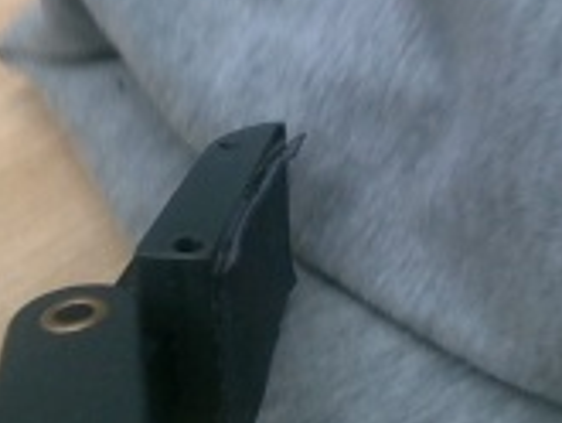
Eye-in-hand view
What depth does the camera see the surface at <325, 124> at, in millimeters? 94
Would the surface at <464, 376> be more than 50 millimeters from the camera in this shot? Yes.
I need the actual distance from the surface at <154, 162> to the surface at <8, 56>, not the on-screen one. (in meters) 0.048
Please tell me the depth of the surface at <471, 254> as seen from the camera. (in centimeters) 8.4
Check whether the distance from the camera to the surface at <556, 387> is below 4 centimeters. No.
